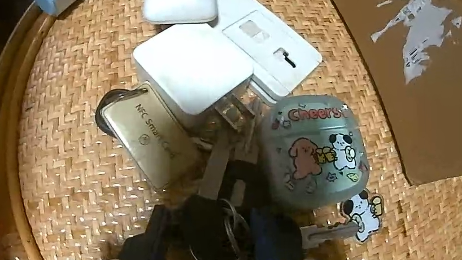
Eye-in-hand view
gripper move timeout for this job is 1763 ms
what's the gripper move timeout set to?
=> The gripper move timeout is 1763 ms.
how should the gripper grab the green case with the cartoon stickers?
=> gently by the sides, no hard squeeze
Guess how far the white square plug charger located at (195, 74) is from the lens. Use cm. Answer in JSON.
=> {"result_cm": 13.6}
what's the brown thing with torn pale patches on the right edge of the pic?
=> looks like a piece of cardboard
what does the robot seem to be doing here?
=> It looks like it's reaching in to pick up one of the small items on the woven surface.
